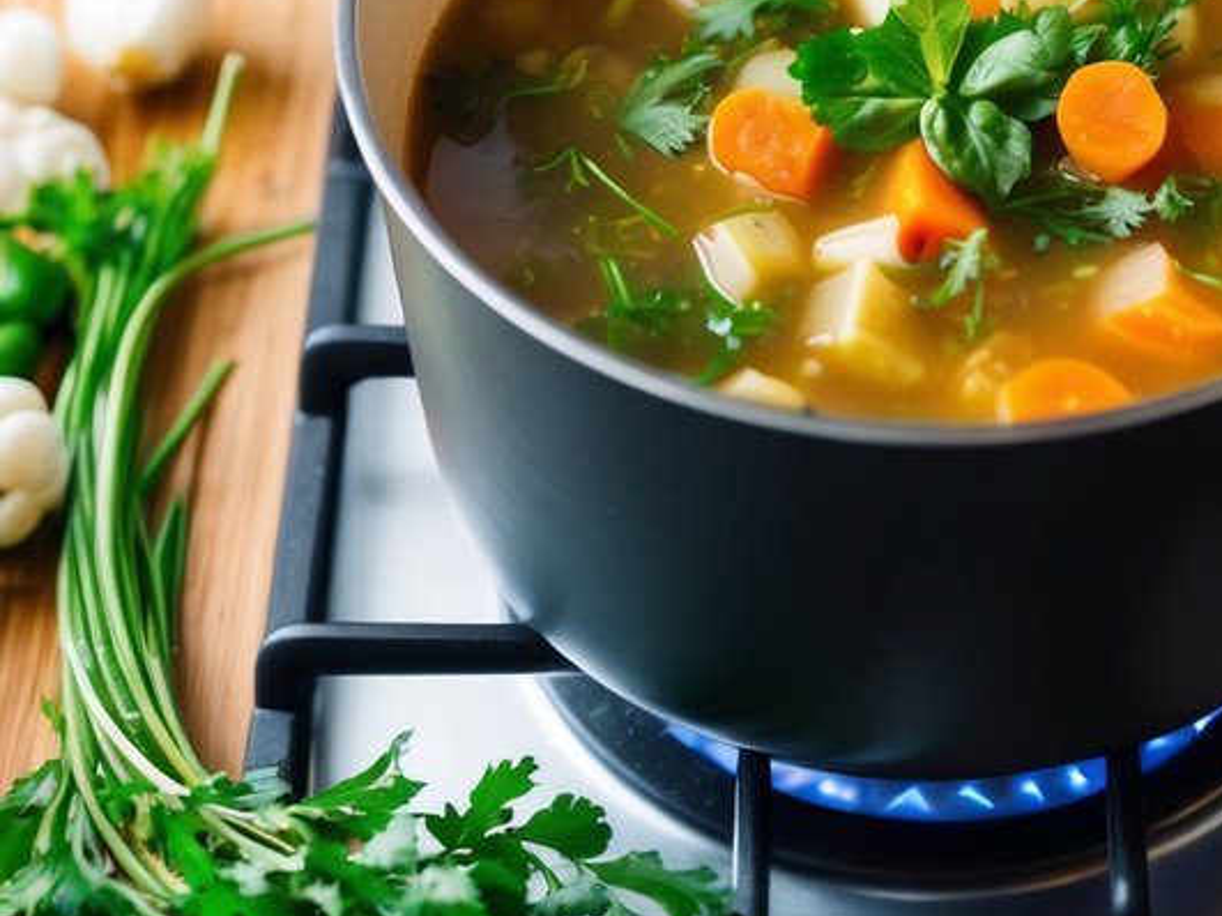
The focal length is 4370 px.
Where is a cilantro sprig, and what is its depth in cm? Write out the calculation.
Position in the image: (942, 77)
Edges: (795, 54), (1059, 93)
Size in pixels = sqrt((1059 - 795)^2 + (93 - 54)^2) = 267 px
Actual size ≈ 5.8 cm
Distance = focal length * actual size / size in pixels = 4370 * 5.8 / 267 = 94.9 cm
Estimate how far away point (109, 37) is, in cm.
106.2
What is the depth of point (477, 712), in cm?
95.0
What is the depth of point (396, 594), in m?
0.973
